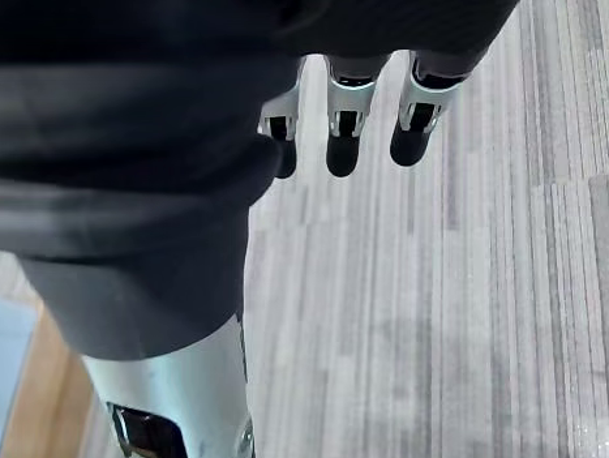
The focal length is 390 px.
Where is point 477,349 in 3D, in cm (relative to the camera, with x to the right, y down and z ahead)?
(25.4, 17.6, 57.6)

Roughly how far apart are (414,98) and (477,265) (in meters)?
0.54

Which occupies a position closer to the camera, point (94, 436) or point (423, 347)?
point (423, 347)

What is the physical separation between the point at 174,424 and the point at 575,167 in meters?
0.68

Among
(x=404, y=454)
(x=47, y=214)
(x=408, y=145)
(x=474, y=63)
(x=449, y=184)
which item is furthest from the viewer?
(x=449, y=184)

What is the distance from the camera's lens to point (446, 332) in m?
0.61

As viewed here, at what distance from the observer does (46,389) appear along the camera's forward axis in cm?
102.1

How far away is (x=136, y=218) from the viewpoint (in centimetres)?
5.1

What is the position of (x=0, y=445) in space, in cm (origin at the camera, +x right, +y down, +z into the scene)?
(-74.4, 53.0, 92.5)

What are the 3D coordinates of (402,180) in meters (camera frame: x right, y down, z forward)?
(0.181, -0.089, 0.744)

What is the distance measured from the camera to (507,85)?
0.69 meters

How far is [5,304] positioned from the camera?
0.98 metres

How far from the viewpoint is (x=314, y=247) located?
2.659ft

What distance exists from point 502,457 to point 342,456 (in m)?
0.25

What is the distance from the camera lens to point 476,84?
28.50 inches

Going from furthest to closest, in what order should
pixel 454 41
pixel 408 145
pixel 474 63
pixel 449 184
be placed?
pixel 449 184
pixel 408 145
pixel 474 63
pixel 454 41

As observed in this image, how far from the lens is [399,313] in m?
0.66

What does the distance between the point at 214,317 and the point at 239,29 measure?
40 millimetres

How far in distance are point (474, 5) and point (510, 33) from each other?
790 millimetres

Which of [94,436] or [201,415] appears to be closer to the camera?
[201,415]

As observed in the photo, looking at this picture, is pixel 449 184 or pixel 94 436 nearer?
pixel 449 184

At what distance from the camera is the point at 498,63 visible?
0.71 meters

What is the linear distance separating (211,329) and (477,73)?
2.609 feet
